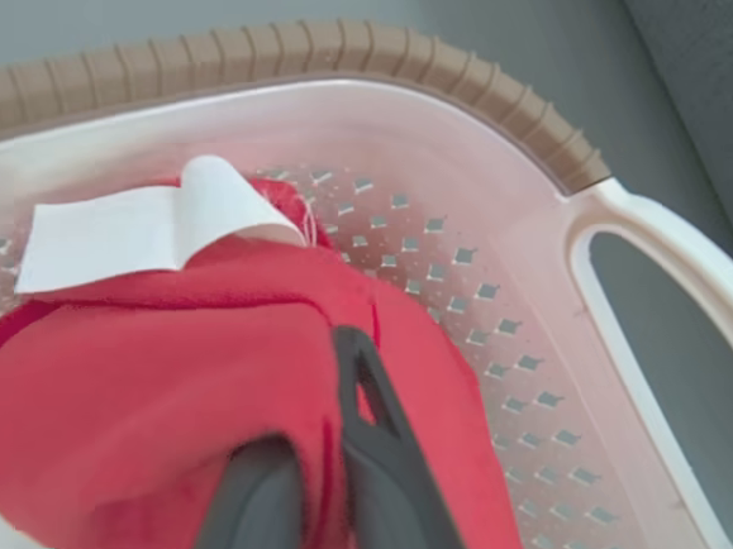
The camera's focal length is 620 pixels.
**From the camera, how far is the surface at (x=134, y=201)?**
The depth is 0.154 m.

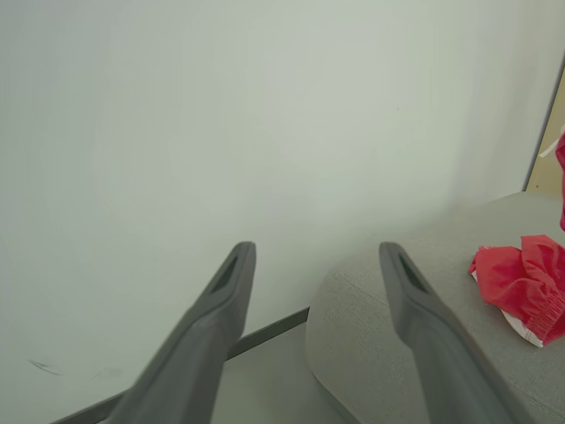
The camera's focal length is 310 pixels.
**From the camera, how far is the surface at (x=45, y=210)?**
The depth is 0.526 m.

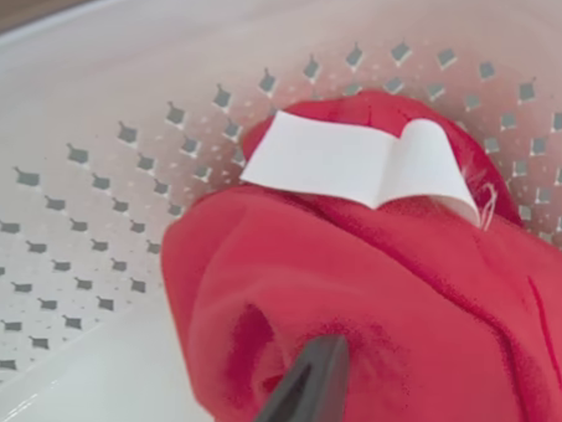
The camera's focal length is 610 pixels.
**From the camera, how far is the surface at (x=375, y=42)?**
The depth is 0.191 m.

